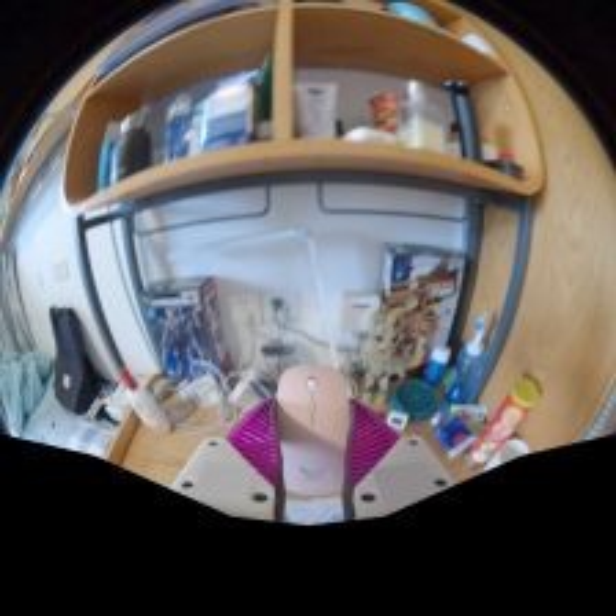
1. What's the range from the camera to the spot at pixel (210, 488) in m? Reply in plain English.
It's 0.061 meters away.
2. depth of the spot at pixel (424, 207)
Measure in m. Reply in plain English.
0.496 meters.
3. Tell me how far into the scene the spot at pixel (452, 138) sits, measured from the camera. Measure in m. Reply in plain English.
About 0.345 meters from the camera.
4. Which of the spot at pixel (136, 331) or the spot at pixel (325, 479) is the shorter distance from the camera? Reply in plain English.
I'd say the spot at pixel (325, 479).
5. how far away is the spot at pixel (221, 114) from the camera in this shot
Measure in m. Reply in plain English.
0.205 meters.
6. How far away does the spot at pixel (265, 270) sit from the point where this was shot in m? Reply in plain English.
That's 0.573 meters.
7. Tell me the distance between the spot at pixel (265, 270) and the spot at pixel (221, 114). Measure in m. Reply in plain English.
Approximately 0.396 meters.
